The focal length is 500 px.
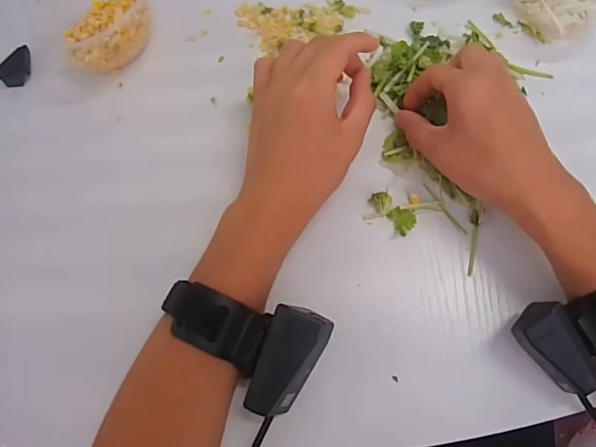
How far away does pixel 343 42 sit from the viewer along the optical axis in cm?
30.4

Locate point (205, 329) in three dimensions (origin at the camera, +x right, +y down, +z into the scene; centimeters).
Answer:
(-5.4, 6.2, 28.0)

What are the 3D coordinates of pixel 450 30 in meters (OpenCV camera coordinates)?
(0.132, -0.168, 0.394)

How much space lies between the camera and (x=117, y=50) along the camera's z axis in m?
0.378

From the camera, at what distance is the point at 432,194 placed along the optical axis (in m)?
0.346

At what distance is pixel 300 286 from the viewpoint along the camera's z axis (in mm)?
339

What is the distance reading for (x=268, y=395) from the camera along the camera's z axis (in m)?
0.286

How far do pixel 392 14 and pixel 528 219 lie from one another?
234 millimetres

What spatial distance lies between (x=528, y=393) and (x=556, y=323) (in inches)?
2.37

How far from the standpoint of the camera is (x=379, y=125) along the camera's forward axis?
36.9cm

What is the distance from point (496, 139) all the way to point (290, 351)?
0.584 feet

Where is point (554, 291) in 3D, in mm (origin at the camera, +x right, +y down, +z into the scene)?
(171, 49, 299)

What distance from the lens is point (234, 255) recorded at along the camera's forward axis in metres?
0.300

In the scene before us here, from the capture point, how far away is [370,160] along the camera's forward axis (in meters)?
0.361

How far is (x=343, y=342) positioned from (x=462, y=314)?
83 mm

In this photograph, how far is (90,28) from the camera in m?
0.382

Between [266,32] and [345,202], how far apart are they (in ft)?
0.559

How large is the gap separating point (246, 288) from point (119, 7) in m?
0.276
